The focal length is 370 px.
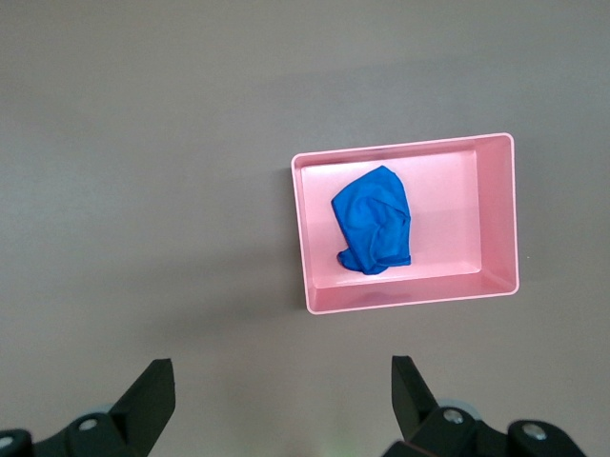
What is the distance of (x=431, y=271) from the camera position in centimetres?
64.5

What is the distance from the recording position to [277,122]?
0.617m

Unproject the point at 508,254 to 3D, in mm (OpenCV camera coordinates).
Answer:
(307, 38, 560)

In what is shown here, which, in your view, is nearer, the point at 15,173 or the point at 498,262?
the point at 498,262

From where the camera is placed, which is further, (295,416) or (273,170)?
(295,416)

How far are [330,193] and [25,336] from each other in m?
0.613

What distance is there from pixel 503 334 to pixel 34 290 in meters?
0.847

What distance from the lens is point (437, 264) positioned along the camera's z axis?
0.643 metres

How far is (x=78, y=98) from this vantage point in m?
0.616

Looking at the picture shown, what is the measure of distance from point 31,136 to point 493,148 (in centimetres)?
76.0

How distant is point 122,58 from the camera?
607 mm

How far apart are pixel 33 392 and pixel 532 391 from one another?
3.024 ft

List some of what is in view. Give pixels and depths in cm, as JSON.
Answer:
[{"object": "blue cloth wad", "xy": [374, 221], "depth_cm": 61.7}, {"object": "pink bin", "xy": [500, 219], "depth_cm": 56.8}]

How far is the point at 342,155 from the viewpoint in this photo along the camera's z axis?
1.847 ft

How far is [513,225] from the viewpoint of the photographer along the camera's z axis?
0.537 m

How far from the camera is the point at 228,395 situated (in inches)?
26.66

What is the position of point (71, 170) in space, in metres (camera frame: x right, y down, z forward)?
(-0.406, -0.102, 0.631)
